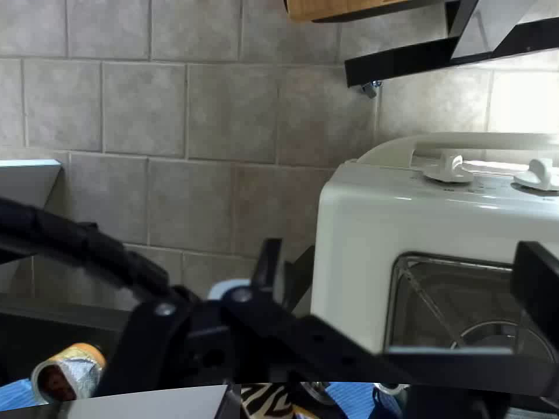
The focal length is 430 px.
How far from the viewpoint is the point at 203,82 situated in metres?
1.07

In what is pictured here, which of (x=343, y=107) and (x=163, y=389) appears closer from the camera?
(x=163, y=389)

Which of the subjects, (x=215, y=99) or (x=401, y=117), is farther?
(x=215, y=99)

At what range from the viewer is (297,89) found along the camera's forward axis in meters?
1.01

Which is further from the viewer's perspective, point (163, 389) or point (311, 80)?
point (311, 80)

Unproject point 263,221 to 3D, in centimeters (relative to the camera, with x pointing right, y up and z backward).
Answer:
(-3.9, -3.0, -109.0)

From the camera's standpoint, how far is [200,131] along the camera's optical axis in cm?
109.6

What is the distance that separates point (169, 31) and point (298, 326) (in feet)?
3.67

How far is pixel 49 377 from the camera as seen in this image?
0.56 m

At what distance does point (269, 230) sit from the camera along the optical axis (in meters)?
1.09

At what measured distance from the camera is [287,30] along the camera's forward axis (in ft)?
3.28

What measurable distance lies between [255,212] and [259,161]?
129mm

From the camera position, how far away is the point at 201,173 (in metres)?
1.11

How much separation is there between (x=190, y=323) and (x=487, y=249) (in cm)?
30.8

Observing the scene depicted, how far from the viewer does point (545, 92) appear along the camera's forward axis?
87.9 cm

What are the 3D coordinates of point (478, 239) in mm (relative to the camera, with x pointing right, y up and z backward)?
(168, -25, -348)

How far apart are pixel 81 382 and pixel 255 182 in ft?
2.06

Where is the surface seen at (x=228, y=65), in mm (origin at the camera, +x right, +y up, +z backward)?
(-121, 349, -1049)

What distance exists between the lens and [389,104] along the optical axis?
967 mm

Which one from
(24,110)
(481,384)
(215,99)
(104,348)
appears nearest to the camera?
(481,384)

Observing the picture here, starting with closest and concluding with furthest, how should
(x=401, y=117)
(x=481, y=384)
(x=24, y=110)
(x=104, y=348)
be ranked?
(x=481, y=384) < (x=104, y=348) < (x=401, y=117) < (x=24, y=110)

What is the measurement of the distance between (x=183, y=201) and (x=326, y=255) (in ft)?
2.69
